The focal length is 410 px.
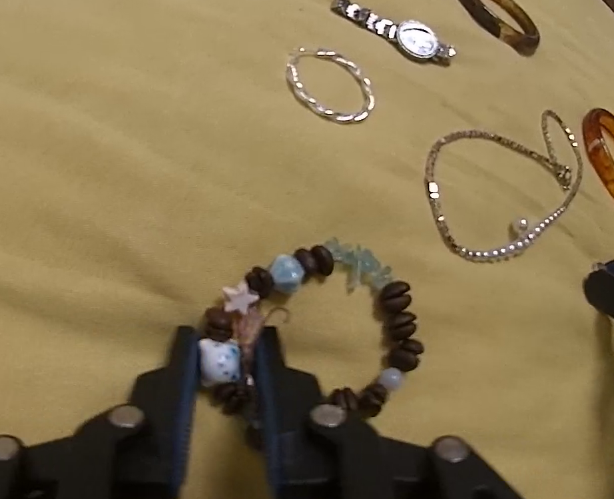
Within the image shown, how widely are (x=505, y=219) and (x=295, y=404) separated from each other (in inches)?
5.10

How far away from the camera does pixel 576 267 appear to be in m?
0.173

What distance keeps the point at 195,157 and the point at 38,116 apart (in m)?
0.060

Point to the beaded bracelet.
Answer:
[393, 328]

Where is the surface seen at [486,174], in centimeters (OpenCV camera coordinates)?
(8.3, -3.2, 17.2)

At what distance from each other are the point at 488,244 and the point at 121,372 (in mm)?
142

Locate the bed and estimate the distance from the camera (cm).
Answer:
(0,155), 10.6 cm

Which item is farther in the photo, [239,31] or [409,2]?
[409,2]

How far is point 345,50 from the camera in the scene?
0.173 meters

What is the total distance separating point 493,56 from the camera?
0.712ft

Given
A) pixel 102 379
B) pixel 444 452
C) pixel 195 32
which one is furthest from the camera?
pixel 195 32

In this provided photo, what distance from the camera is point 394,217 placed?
0.480 feet

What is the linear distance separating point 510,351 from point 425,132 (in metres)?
0.097

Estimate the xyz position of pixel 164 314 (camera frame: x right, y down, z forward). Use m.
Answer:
(-0.039, 0.018, 0.108)

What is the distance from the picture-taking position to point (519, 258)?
162 millimetres

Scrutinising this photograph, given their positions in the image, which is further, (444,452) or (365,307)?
(365,307)

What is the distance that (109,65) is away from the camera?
0.132 meters

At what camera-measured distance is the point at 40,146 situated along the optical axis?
112 mm

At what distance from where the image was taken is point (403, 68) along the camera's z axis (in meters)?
0.182
